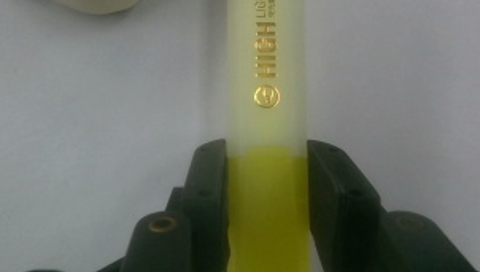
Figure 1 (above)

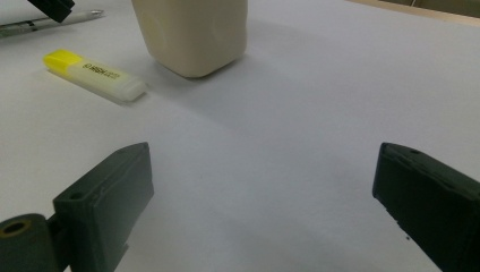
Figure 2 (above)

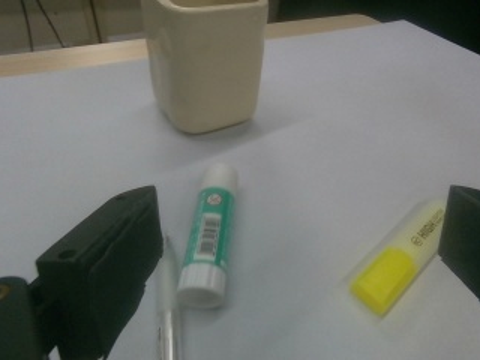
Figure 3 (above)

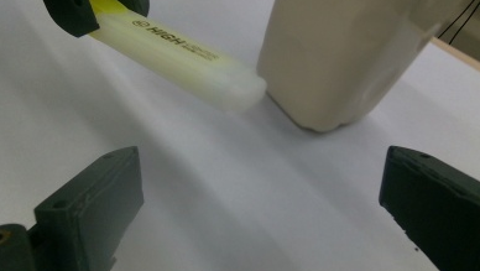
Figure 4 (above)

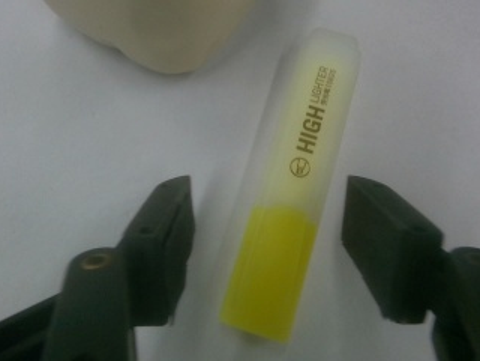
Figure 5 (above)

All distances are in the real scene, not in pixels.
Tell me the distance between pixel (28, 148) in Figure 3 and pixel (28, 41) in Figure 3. Looks like 123.3cm.
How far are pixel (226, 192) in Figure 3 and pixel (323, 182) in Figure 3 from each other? Estimated: 9.2cm.
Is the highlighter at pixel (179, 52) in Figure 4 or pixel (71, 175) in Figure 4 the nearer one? The highlighter at pixel (179, 52) in Figure 4 is closer.
